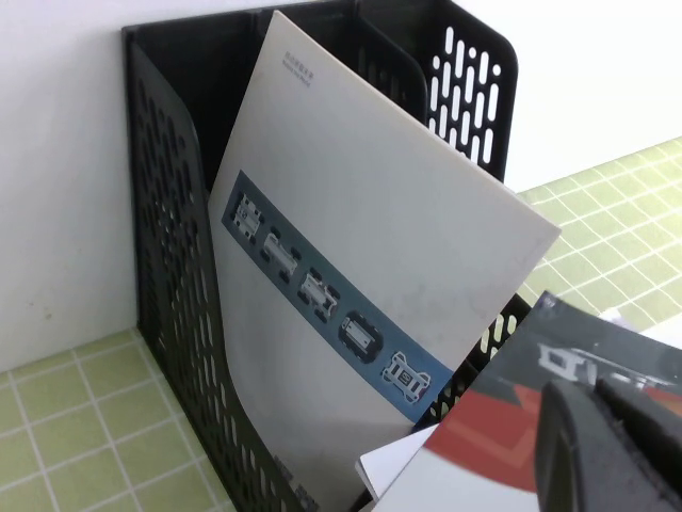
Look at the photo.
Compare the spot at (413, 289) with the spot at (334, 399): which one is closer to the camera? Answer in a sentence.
The nearer one is the spot at (413, 289).
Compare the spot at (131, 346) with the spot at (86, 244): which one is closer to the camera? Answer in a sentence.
The nearer one is the spot at (86, 244).
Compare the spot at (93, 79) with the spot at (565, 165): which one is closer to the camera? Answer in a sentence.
The nearer one is the spot at (93, 79).
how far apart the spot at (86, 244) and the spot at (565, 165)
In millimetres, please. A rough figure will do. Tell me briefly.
Best guess: 615 millimetres.
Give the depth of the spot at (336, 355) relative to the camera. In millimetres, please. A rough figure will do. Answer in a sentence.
The depth is 397 millimetres.
